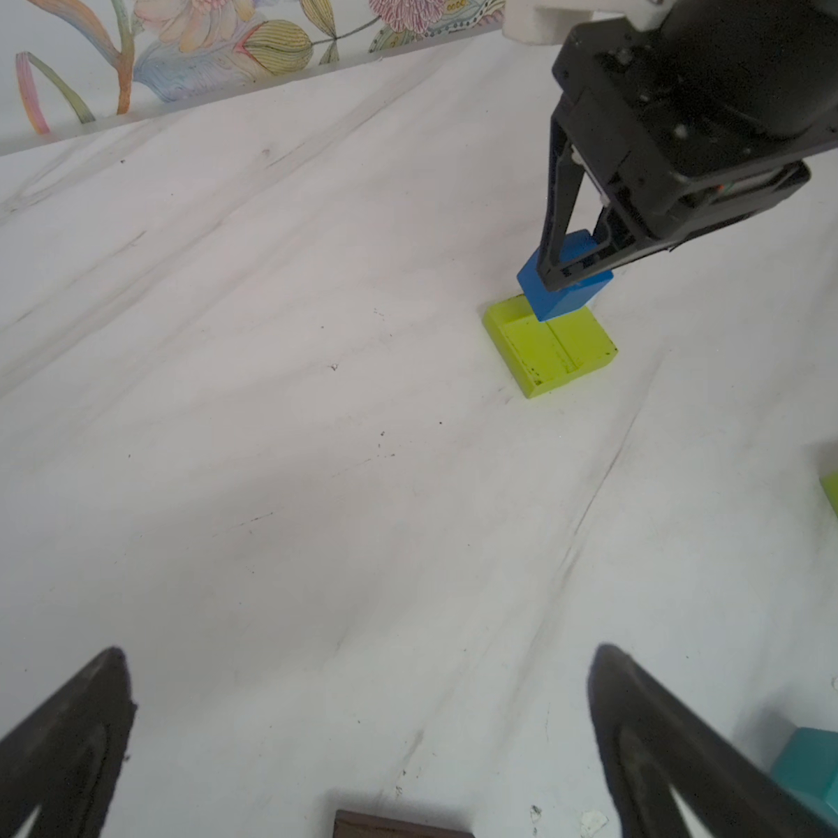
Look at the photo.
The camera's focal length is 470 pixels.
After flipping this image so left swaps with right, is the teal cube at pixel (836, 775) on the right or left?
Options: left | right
left
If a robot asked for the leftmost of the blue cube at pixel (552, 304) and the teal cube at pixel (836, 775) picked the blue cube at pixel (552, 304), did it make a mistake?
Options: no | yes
no
